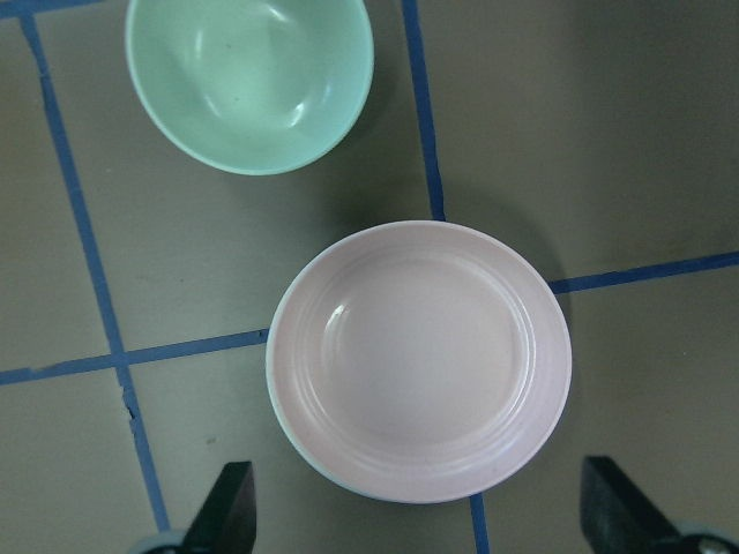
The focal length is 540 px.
Determine whether the cream plate at x=419, y=360 is positioned to the right of the gripper in the frame.
Yep.
Distance the end effector must still advance to come level with the cream plate at x=419, y=360?
8.9 inches.
